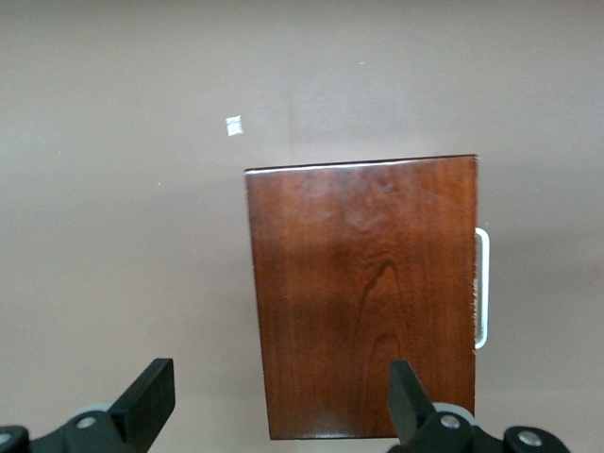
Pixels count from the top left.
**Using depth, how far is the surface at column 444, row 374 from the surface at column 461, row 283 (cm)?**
11.4 centimetres

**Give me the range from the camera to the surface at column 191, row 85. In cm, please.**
60.2 centimetres

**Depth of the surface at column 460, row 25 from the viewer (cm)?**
56.4 centimetres

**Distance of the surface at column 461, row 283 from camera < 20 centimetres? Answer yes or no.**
no

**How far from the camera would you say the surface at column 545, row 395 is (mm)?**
653 millimetres

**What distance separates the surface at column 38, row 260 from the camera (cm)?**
66.8 centimetres

